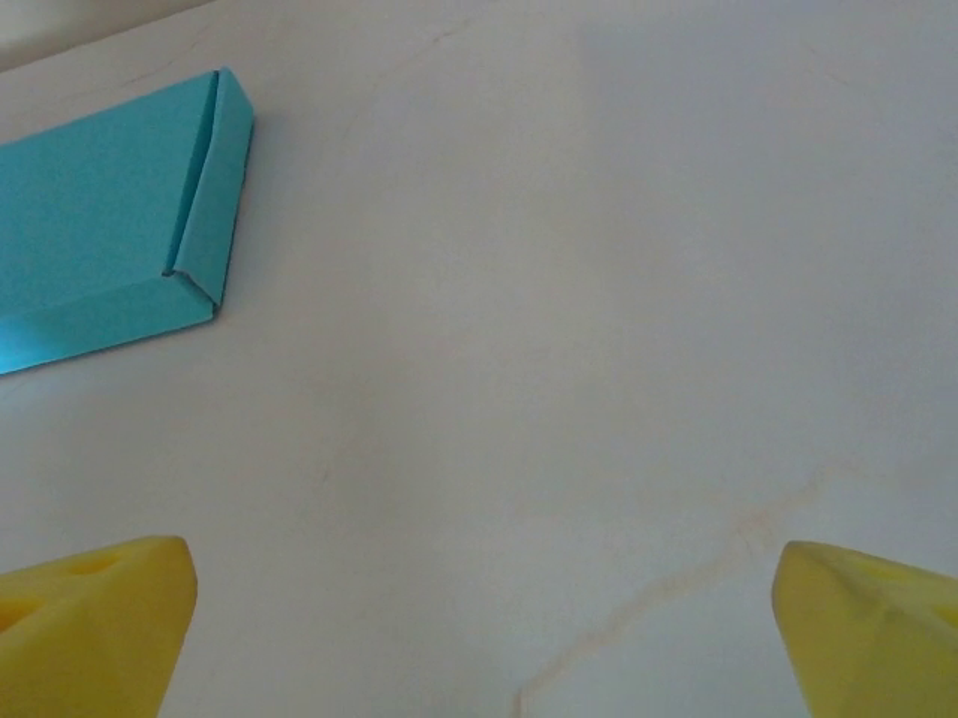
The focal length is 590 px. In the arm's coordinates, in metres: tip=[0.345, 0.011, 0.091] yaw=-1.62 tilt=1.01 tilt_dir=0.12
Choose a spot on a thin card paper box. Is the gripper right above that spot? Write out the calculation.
Thin card paper box: at (121, 198)
Spot straight below the gripper: (556, 619)
Error right in the picture ~ -0.180 m
Error up in the picture ~ 0.172 m
Picture right, in the arm's axes = (cos(yaw), sin(yaw)) = (cos(-1.62), sin(-1.62)) = (-0.049, -0.999)
Picture up, in the arm's axes = (-sin(yaw), cos(yaw)) = (0.999, -0.049)
Move = error right * picture right + error up * picture up = -0.180 * (-0.049, -0.999) + 0.172 * (0.999, -0.049) = (0.181, 0.171) m
Goal = tip + move = (0.345, 0.011) + (0.181, 0.171) = (0.526, 0.182) m
Distance to move = sqrt(0.181**2 + 0.171**2) = 0.249 m
Lined up (within 0.02 m)? 0.249 >= 0.02, so no
